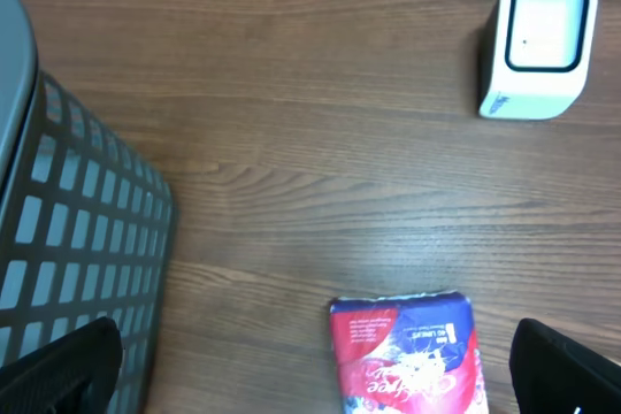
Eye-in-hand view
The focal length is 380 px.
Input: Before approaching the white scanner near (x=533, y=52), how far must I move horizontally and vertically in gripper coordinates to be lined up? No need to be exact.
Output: It's 9 in right and 2 in up.
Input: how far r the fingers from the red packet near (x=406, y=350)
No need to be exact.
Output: It measures 11 in.
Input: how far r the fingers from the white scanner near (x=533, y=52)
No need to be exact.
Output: It measures 16 in.
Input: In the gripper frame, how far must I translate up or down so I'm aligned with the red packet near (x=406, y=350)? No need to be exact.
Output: The gripper should go 8 in down.
